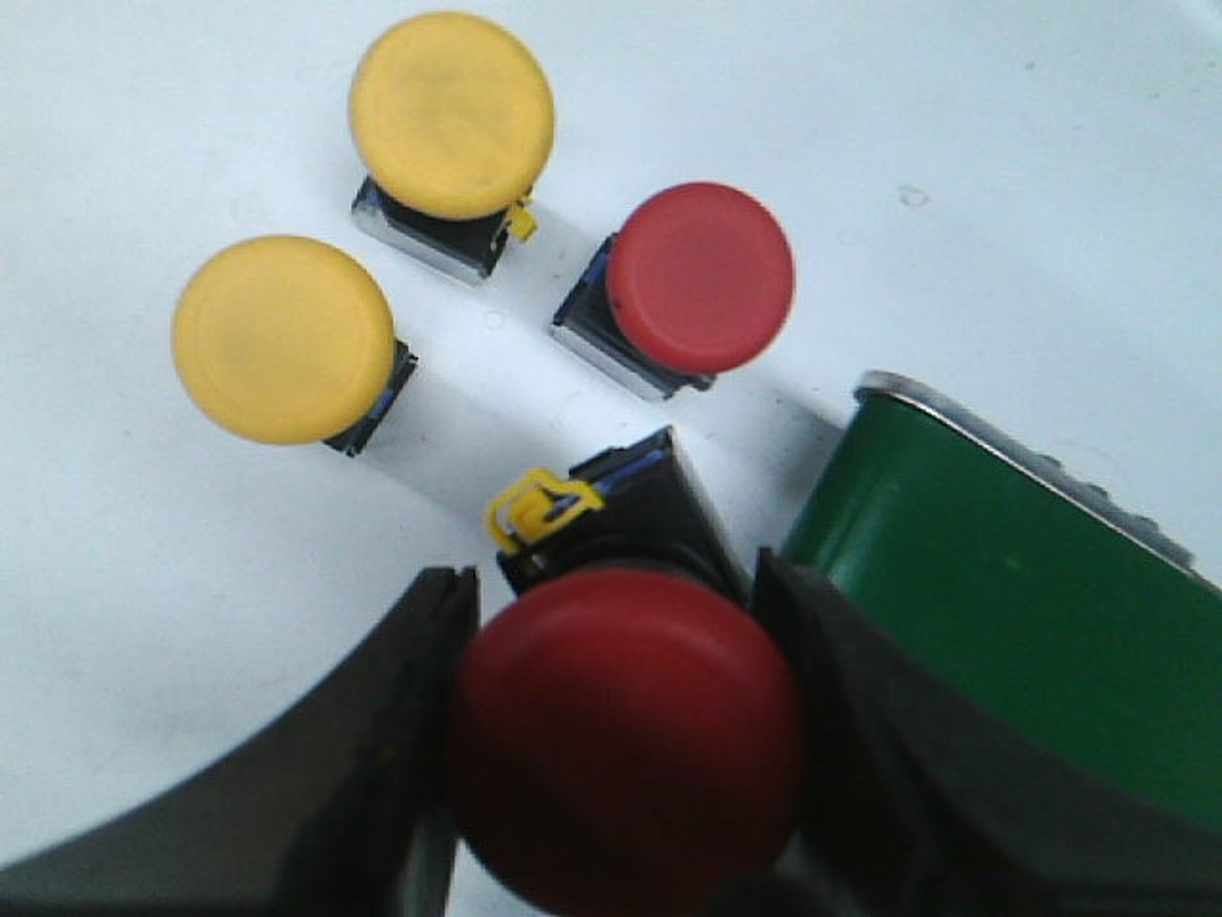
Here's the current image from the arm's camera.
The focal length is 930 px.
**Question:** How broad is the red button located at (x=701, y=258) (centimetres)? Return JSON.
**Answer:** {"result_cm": 3.8}

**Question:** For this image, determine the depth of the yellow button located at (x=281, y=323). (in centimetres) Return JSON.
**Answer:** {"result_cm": 17.0}

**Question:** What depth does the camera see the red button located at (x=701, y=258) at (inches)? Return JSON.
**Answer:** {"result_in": 7.4}

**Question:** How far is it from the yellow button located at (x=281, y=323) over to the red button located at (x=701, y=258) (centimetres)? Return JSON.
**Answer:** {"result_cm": 8.1}

